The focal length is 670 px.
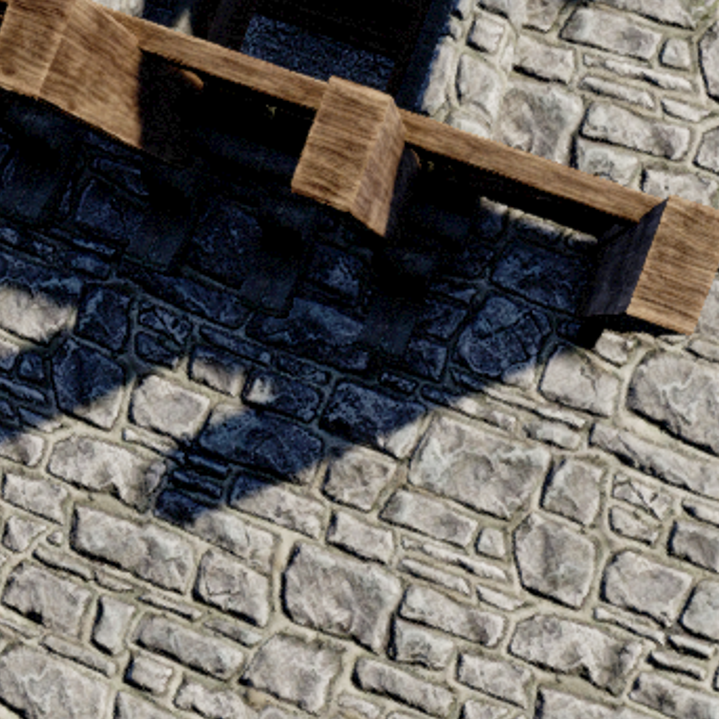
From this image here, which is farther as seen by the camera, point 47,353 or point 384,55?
point 384,55

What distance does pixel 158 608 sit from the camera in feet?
16.8

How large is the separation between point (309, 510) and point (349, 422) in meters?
0.68

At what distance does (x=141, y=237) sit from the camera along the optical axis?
479 centimetres

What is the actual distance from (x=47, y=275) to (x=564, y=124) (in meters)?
3.86

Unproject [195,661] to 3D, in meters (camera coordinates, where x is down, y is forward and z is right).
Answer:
(2.13, 5.08, -1.12)

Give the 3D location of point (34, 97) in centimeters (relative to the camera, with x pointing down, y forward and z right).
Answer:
(-118, 313, -143)

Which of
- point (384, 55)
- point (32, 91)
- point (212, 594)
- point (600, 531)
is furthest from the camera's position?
point (384, 55)

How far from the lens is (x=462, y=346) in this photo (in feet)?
15.0

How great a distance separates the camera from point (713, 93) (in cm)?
416

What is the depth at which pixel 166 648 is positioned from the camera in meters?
5.11

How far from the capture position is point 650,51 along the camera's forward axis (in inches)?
166

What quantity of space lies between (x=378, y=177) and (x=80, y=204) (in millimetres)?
2877

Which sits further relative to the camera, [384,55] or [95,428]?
[384,55]

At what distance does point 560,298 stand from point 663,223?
184 centimetres

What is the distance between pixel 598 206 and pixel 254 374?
2705 millimetres

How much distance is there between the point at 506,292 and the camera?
4503 millimetres

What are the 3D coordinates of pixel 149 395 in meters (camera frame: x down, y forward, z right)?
(0.23, 5.05, -1.47)

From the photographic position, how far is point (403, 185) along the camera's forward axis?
3730mm

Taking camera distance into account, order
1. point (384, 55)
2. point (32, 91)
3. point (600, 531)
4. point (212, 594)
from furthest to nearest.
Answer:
point (384, 55), point (212, 594), point (600, 531), point (32, 91)

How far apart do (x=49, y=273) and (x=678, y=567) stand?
488cm

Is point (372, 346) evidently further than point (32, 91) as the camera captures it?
Yes

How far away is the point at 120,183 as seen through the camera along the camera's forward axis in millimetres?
5012
